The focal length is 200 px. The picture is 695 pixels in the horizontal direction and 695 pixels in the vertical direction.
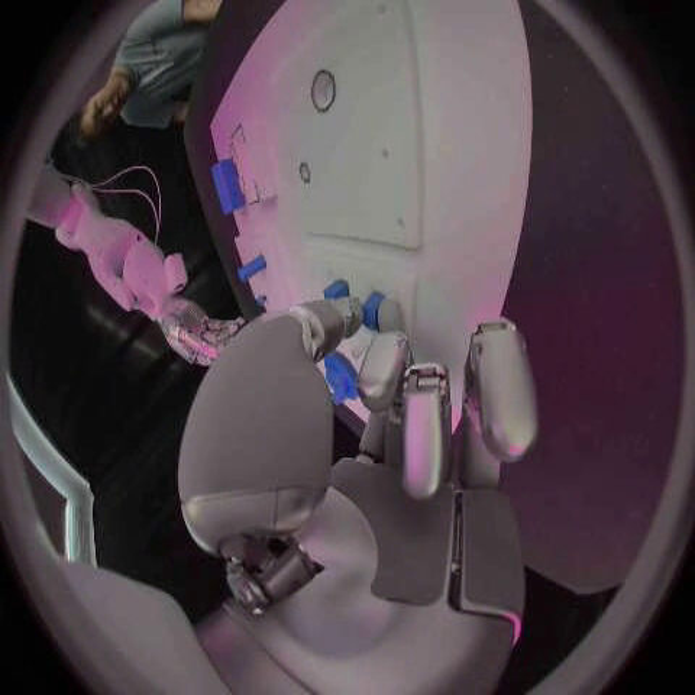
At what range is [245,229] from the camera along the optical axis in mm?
261

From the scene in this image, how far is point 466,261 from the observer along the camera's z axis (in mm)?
88

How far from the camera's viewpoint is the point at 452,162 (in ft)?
0.224

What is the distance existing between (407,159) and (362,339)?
5.12 inches

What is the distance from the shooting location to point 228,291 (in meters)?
1.104

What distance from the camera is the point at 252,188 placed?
15.8cm

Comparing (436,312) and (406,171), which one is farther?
(436,312)

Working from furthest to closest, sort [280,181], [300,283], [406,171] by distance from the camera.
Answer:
1. [300,283]
2. [280,181]
3. [406,171]

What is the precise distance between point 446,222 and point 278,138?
149 mm

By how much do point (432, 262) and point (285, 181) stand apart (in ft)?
0.468

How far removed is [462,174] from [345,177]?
0.069m

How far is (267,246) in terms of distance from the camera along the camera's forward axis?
231 millimetres

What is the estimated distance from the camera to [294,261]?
20.2 centimetres

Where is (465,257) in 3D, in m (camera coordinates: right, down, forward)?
(0.059, -0.038, 0.087)

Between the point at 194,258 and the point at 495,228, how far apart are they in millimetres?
1313

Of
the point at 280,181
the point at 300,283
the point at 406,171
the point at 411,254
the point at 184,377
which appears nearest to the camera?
the point at 406,171

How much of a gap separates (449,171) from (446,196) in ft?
0.033

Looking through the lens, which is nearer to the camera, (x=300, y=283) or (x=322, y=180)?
(x=322, y=180)

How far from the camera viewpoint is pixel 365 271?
13.6cm

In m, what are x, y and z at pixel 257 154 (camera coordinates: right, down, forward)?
(-0.089, -0.147, 0.138)

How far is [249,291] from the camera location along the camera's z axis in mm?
440

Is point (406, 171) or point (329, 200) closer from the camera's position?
point (406, 171)

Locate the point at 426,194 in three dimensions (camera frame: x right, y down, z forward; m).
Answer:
(0.039, -0.063, 0.085)
